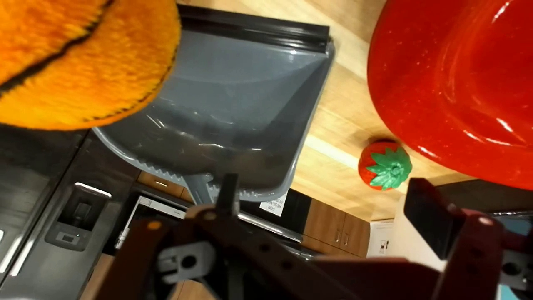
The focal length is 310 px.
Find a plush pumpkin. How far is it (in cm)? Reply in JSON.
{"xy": [91, 62], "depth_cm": 12.7}
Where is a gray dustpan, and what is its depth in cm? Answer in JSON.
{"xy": [232, 108], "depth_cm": 30.2}
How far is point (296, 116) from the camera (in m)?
0.255
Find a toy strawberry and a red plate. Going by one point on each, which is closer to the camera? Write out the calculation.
Toy strawberry: pixel (385, 166), depth: about 25.6 cm
Red plate: pixel (399, 83), depth: about 17.4 cm
Compare the depths: 17.4 < 25.6
Closer to the camera: red plate
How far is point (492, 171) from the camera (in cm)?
21.3
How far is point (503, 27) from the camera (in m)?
0.141
